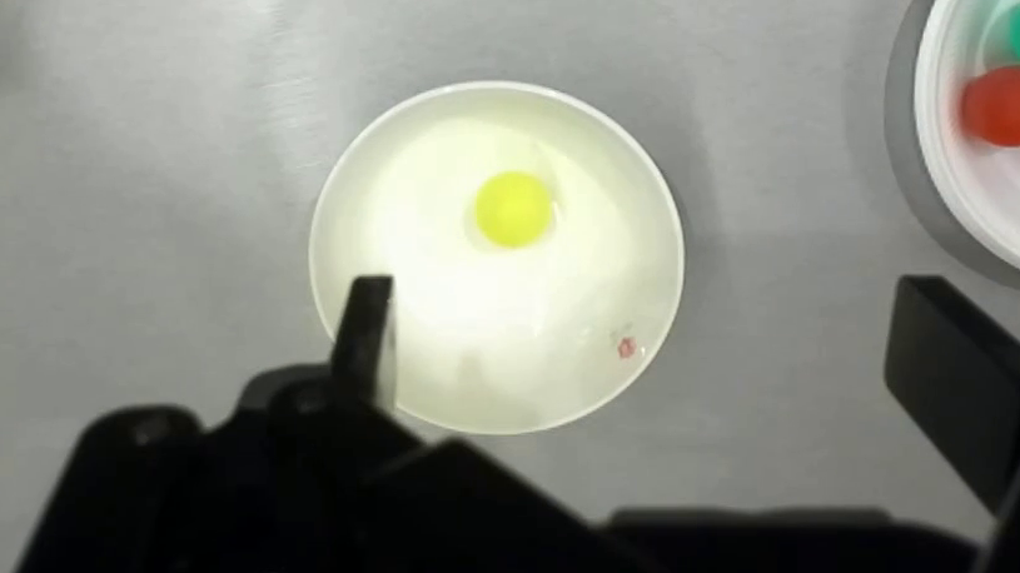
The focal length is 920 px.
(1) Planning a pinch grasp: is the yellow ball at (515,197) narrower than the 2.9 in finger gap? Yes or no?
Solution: Yes.
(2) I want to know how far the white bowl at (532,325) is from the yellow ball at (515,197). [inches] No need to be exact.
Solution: ~3 in
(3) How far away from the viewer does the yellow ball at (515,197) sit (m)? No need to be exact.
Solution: It's 0.46 m away.
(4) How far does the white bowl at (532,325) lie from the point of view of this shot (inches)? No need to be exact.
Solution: Estimated at 19 in.
